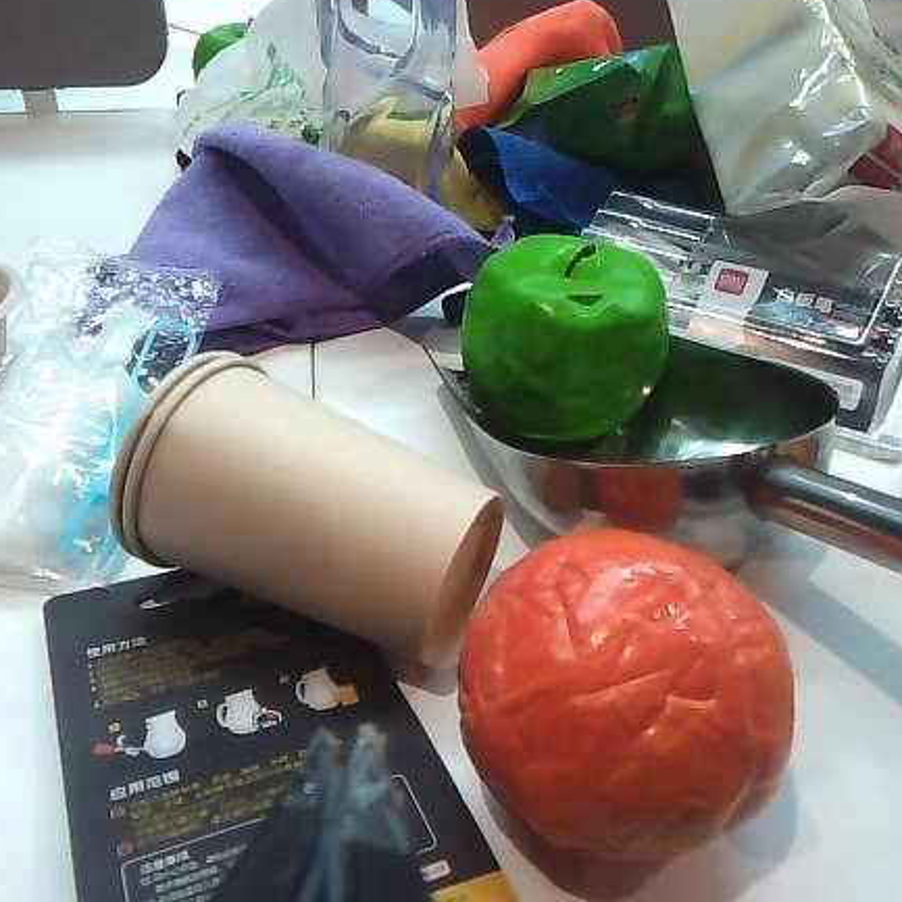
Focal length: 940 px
> If a horizontal line swept down the image from its top edge, which would it touch first, the paper cup at <253, 486> or the green toy apple at <563, 328>?
The green toy apple
> Which half of the picture would contain the black instruction card at <194, 688>, right or left, after a flip that keeps the left and right edges where they are?
Left
> If I put my fingers on the right side of the orange ball at <628, 673>, from the camera's view, are they between the orange ball at <628, 673> and the black instruction card at <194, 688>?
No
> If a perception system reported the orange ball at <628, 673>'s side relative to the gripper in the camera view without error, which side would it report, left or right?
Right
> When shrinking the frame from the right edge only, which survives the crop longest, the green toy apple at <563, 328> or the paper cup at <253, 486>?
The paper cup
